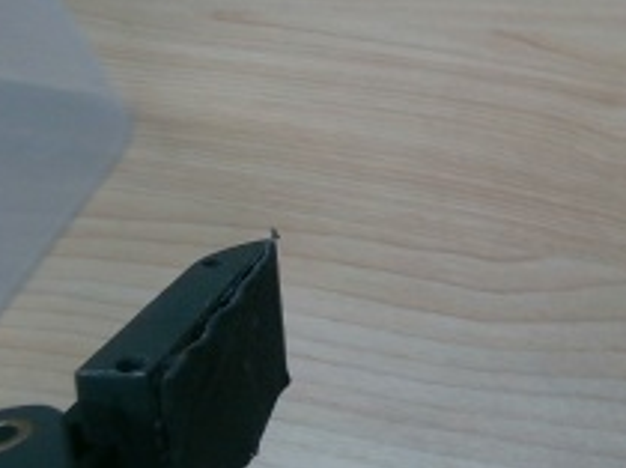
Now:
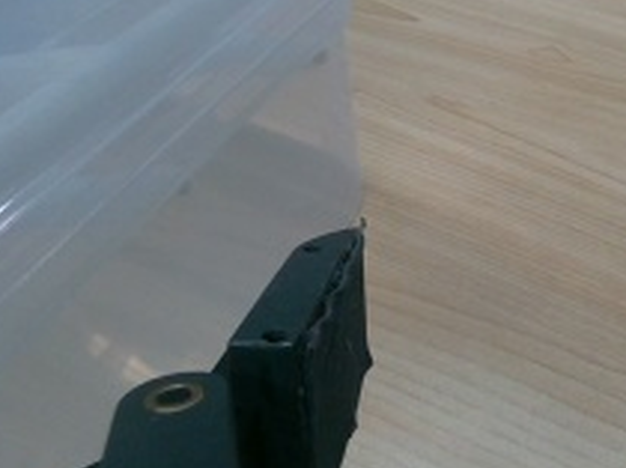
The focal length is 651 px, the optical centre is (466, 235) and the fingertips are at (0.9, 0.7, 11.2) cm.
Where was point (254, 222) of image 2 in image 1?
out of view
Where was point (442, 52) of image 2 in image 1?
out of view
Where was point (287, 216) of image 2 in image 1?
[34, 166]
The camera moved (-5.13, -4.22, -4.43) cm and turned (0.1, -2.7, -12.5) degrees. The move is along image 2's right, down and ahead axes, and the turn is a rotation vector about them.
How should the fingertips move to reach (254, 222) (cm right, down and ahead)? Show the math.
Same point in image 1: out of view, so can't triangulate
Depth by eye: about 23.5 cm
Right of the camera = (x - centre x) * depth / focal length = (254 - 466) * 23.5 / 651 = -7.7 cm
Down from the camera = (y - centre y) * depth / focal length = (222 - 235) * 23.5 / 651 = -0.5 cm
From the fingertips = (right, down, depth) - fingertips = (-7.7, -0.5, 23.5) - (0.9, 0.7, 11.2) = (-8.6, -1.2, 12.3) cm
Between the fingers? no
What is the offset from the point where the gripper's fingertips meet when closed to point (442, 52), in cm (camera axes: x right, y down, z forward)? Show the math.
Same point in image 1: out of view, so can't triangulate
Depth by eye: about 32.8 cm
Right of the camera = (x - centre x) * depth / focal length = (442 - 466) * 32.8 / 651 = -1.2 cm
Down from the camera = (y - centre y) * depth / focal length = (52 - 235) * 32.8 / 651 = -9.2 cm
From the fingertips = (right, down, depth) - fingertips = (-1.2, -9.2, 32.8) - (0.9, 0.7, 11.2) = (-2.1, -9.9, 21.6) cm
Between the fingers? no
